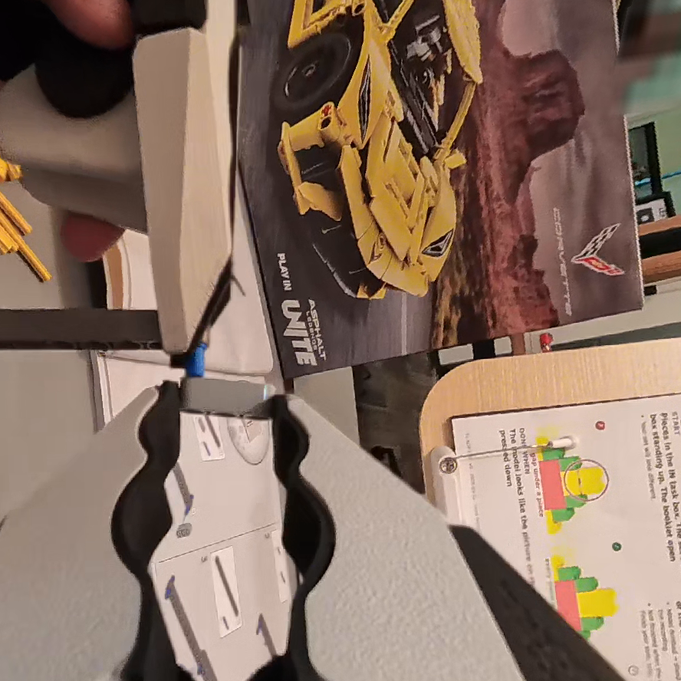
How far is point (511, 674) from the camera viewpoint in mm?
70

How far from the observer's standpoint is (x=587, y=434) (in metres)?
0.477

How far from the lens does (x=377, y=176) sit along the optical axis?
0.502 metres

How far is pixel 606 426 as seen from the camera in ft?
1.570

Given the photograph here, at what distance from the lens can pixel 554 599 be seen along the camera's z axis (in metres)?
0.444

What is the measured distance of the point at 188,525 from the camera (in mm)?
359

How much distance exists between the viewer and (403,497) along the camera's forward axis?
0.101 metres

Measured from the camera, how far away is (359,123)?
504 mm

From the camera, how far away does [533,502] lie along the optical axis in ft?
1.513
